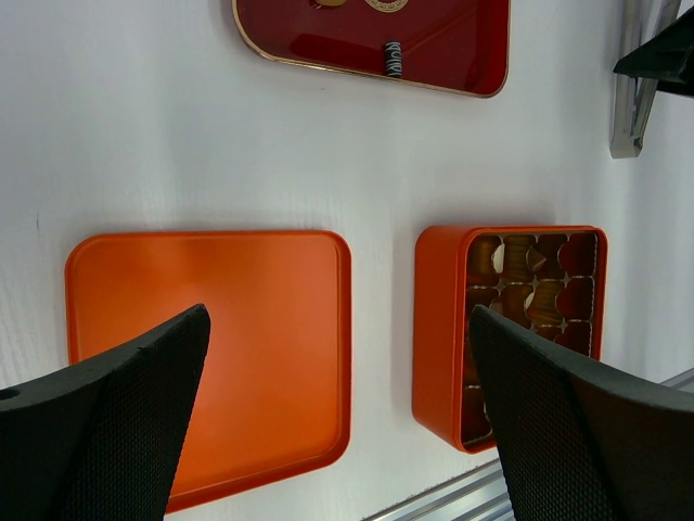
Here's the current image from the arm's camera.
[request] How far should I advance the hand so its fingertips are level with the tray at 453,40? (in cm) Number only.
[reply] 29.4
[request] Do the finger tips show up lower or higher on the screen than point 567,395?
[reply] higher
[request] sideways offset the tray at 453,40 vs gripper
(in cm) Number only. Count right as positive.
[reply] +9.6
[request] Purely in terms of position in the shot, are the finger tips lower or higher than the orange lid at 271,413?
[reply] higher
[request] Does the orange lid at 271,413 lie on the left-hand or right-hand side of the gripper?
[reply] left
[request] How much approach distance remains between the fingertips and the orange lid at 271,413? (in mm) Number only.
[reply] 36
